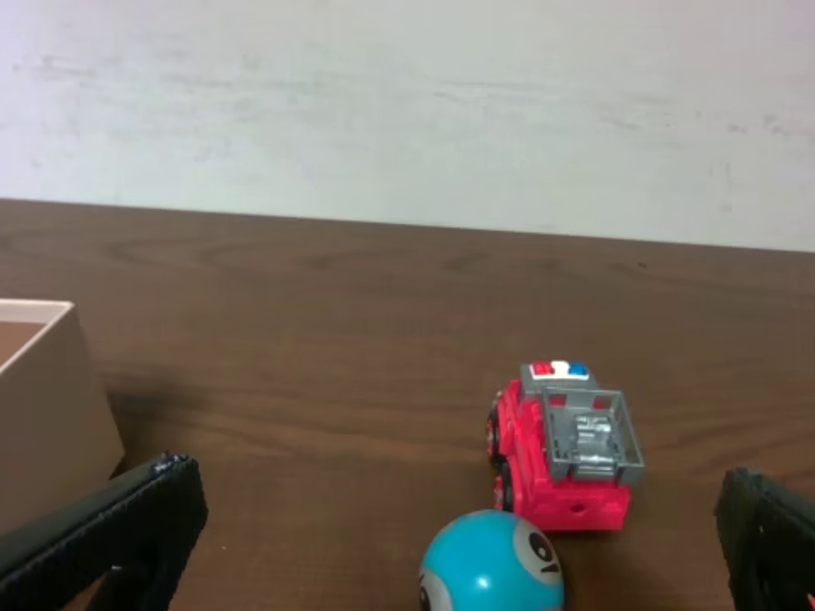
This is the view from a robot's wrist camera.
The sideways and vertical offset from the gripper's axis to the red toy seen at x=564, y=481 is 4.5 centimetres right and 9.1 centimetres down.
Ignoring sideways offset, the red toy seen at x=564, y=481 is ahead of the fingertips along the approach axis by 10.6 centimetres.
